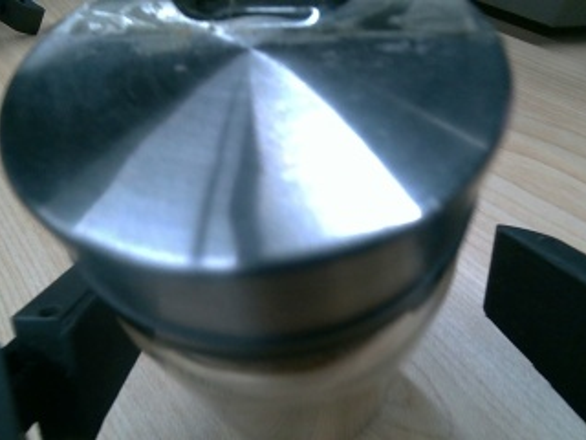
* **further back: the spot at (x=552, y=224) or the spot at (x=460, y=371):** the spot at (x=552, y=224)
* **sensor-to-spot at (x=530, y=411) distance:** 0.12 m
* **sensor-to-spot at (x=33, y=228) distance:** 0.16 m
* **the spot at (x=154, y=418) depth value:** 0.12 m
* **the spot at (x=489, y=219) depth (from camera):** 0.16 m
* **range the spot at (x=460, y=371) to the spot at (x=530, y=411):** 0.02 m
* **distance from camera to the spot at (x=475, y=384):** 0.12 m
